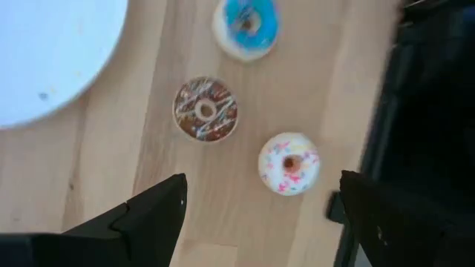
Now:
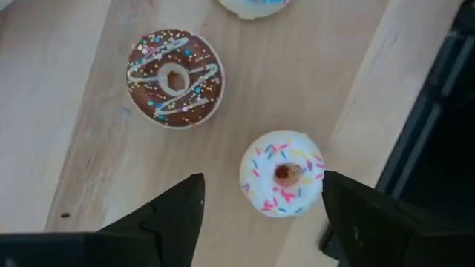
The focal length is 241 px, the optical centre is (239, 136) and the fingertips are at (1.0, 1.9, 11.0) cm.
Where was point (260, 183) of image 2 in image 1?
[274, 172]
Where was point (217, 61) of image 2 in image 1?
[231, 93]
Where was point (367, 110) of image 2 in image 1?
[342, 109]
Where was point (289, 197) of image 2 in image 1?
[296, 179]
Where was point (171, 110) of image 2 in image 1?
[207, 131]
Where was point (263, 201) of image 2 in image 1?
[278, 184]
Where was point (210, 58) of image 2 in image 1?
[228, 93]
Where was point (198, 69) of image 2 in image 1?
[221, 101]
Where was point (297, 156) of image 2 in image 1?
[297, 149]
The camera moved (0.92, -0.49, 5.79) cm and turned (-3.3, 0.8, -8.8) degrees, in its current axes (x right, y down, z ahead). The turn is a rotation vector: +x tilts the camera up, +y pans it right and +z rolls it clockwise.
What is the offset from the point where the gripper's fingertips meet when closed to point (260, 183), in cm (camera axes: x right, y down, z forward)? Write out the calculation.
Same point in image 1: (274, 172)
Lens distortion: small
With the camera's turn undone = (274, 172) rotated by (3.3, -0.8, 8.8) degrees = (266, 163)
Shift in y = 163 - 183 = -20 px
Pixels from centre = 163 - 136 = 27 px
Depth = (focal length * move down - pixels from centre * move ahead) / shift = (241 * (-0.49) - 27 * 5.79) / (-20) = (-118.09 - 156.33) / (-20) = -274.42 / (-20) = 13.7 cm
Right of the camera = (x - centre x) * depth / focal length = (260 - 239) * 13.7 / 241 = 1.2 cm
Down from the camera = (y - centre y) * depth / focal length = (183 - 136) * 13.7 / 241 = 2.7 cm
Offset = (right, down, depth) - fingertips = (1.2, 2.7, 13.7) - (1.0, 1.9, 11.0) = (0.2, 0.8, 2.7) cm
Is that point where the fingertips would close? no
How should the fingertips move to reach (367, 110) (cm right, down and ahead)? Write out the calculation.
Same point in image 1: (342, 109)
Lens distortion: small
With the camera's turn undone = (342, 109) rotated by (3.3, -0.8, 8.8) degrees = (343, 111)
Shift in x = 343 - 367 = -24 px
Pixels from centre = 343 - 239 = 104 px
Depth = (focal length * move right - pixels from centre * move ahead) / shift = (241 * 0.92 - 104 * 5.79) / (-24) = (221.72 - 602.16) / (-24) = -380.44 / (-24) = 15.9 cm
Right of the camera = (x - centre x) * depth / focal length = (367 - 239) * 15.9 / 241 = 8.4 cm
Down from the camera = (y - centre y) * depth / focal length = (110 - 136) * 15.9 / 241 = -1.7 cm
Offset = (right, down, depth) - fingertips = (8.4, -1.7, 15.9) - (1.0, 1.9, 11.0) = (7.4, -3.6, 4.9) cm
Is that point where the fingertips would close? no
